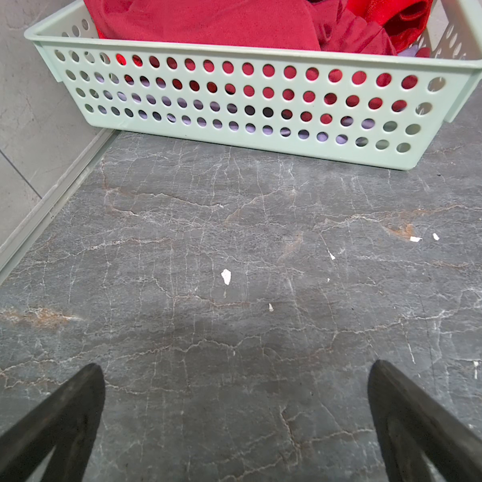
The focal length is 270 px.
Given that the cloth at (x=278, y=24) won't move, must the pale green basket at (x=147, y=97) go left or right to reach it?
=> Right.
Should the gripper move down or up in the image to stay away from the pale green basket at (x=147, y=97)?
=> Down.
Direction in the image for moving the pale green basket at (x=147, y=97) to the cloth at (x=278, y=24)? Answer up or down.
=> Up.
